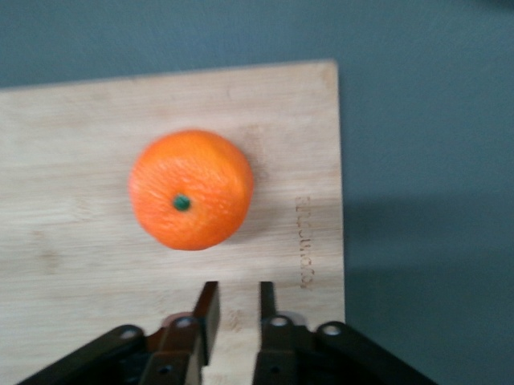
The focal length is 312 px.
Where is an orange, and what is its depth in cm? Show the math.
Position in the image: (192, 189)
Opposite edges: (190, 130), (190, 250)
Apparent size = 250 - 130 = 120 px
True size ≈ 6.3 cm
Depth = focal length * true size / apparent size = 312 * 6.3 / 120 = 16.4 cm
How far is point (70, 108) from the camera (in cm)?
20.2
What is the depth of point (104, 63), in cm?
20.8
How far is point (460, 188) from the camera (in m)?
0.221
